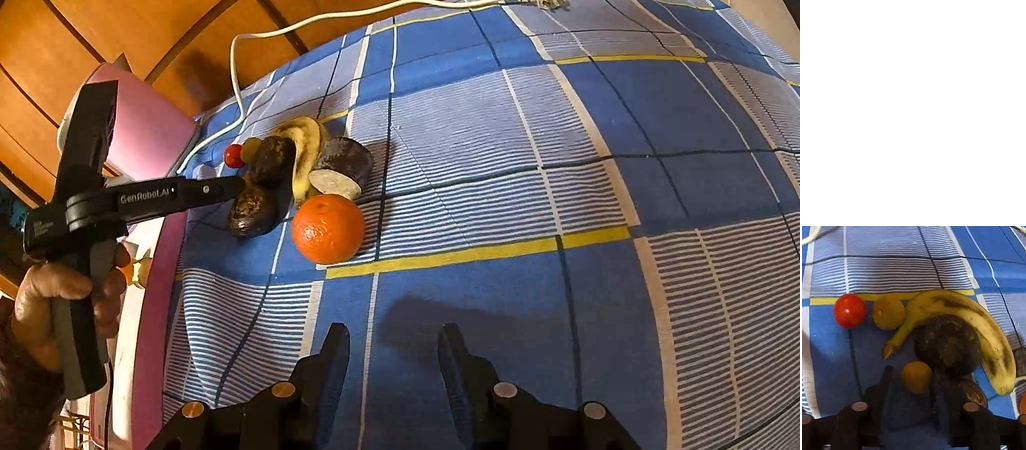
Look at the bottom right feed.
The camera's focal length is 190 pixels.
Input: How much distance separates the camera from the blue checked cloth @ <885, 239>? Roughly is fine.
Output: 19 cm.
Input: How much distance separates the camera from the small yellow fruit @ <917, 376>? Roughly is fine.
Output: 12 cm.
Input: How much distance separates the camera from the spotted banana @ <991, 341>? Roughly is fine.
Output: 15 cm.
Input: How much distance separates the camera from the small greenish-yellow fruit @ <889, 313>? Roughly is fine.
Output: 13 cm.
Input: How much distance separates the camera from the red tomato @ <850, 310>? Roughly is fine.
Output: 13 cm.
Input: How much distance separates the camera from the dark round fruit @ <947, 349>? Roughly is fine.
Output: 13 cm.
